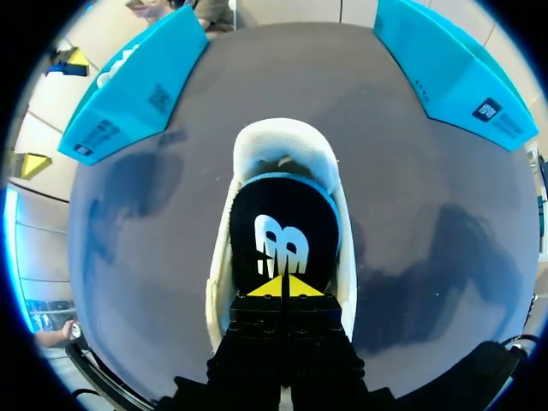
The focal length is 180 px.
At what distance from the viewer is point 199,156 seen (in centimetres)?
20.4

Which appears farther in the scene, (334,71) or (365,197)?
(334,71)

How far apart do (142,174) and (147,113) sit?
0.10 metres

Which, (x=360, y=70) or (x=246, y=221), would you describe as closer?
(x=246, y=221)

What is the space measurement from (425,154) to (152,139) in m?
0.41

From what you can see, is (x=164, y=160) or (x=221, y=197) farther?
(x=164, y=160)

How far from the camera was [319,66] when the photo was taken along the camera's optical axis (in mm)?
212

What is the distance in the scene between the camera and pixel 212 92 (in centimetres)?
22.4

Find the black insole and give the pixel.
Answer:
(282, 223)

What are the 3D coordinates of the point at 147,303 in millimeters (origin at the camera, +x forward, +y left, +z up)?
(181, 204, -137)

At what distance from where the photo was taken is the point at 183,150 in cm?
20.9

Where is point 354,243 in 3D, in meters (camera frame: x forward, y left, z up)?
(0.168, -0.067, -0.033)

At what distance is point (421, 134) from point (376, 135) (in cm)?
7.8

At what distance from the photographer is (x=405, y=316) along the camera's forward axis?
147 mm

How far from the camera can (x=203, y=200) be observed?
7.59 inches

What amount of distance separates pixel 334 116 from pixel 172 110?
0.26 meters

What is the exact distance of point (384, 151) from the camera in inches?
7.07

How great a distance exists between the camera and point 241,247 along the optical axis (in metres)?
0.10
